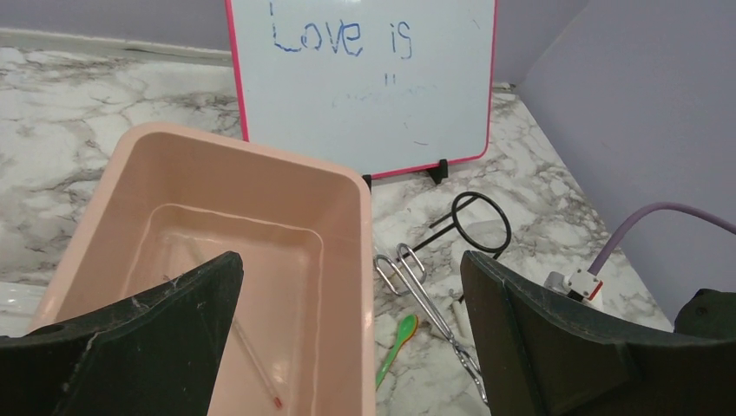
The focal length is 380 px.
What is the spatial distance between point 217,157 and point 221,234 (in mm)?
120

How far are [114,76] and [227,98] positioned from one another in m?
0.143

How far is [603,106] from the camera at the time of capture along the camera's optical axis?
783 mm

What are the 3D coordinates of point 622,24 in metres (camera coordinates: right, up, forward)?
(0.498, 0.373, 0.736)

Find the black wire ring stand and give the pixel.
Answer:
[479,221]

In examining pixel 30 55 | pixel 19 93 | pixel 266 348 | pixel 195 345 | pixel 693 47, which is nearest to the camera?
pixel 195 345

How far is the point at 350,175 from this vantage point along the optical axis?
1.205ft

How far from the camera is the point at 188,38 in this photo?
56.6cm

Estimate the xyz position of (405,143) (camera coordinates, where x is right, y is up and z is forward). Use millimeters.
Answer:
(51, 103, 560)

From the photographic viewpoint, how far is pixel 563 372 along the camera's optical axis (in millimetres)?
74

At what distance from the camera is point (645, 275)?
2.390ft

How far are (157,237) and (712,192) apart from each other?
851mm

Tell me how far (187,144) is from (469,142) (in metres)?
0.451

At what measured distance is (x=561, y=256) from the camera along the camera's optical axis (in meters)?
0.658

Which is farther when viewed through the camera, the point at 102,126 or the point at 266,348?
the point at 102,126

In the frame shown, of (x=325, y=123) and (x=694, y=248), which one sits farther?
(x=694, y=248)

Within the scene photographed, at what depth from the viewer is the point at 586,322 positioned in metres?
0.076

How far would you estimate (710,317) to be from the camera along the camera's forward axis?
23.7 cm

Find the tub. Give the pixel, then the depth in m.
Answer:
(364, 287), 0.313 m
